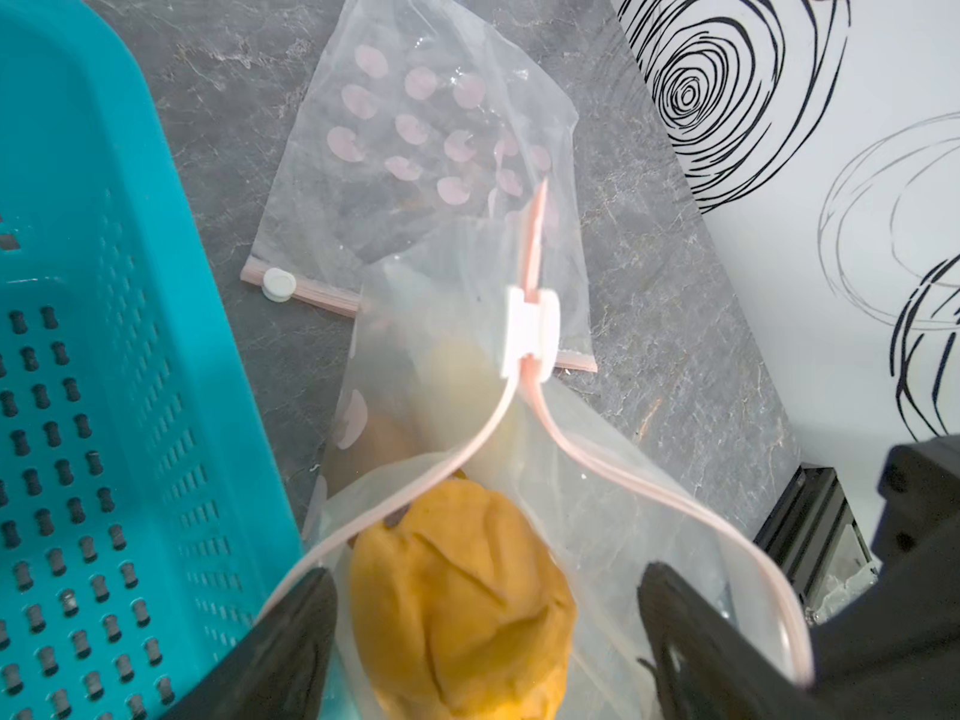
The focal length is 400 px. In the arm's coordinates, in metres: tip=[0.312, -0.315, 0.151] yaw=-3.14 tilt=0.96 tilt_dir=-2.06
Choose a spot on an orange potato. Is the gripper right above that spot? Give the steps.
Orange potato: at (461, 598)
Going straight down, the gripper lands at: (463, 584)
Gap right in the image: about 0.000 m
Gap up in the image: about -0.003 m
Image right, in the arm's axes = (cos(yaw), sin(yaw)) = (cos(-3.14), sin(-3.14)) = (-1.000, -0.002)
Image up, in the arm's axes = (-sin(yaw), cos(yaw)) = (0.002, -1.000)
Move = gap right * image right + gap up * image up = 0.000 * (-1.000, -0.002) + (-0.003) * (0.002, -1.000) = (0.000, 0.003) m
New position = tip + move = (0.312, -0.315) + (0.000, 0.003) = (0.312, -0.312) m
Distance to move = sqrt(0.000^2 + 0.003^2) = 0.003 m
Lined up (within 0.02 m)? 0.003 < 0.02, so yes
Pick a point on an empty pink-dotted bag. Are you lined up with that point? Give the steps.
Empty pink-dotted bag: at (413, 156)
Going straight down, the gripper lands at: (463, 584)
Gap right in the image: about 0.025 m (as if seen from straight overhead; perspective puts the point's pixel left of the landing spot)
Gap up in the image: about 0.248 m
Image right, in the arm's axes = (cos(yaw), sin(yaw)) = (cos(-3.14), sin(-3.14)) = (-1.000, -0.002)
Image up, in the arm's axes = (-sin(yaw), cos(yaw)) = (0.002, -1.000)
Move = gap right * image right + gap up * image up = 0.025 * (-1.000, -0.002) + 0.248 * (0.002, -1.000) = (-0.025, -0.248) m
New position = tip + move = (0.312, -0.315) + (-0.025, -0.248) = (0.287, -0.563) m
Distance to move = sqrt((-0.025)^2 + (-0.248)^2) = 0.249 m
Lined up (within 0.02 m)? 0.249 >= 0.02, so no
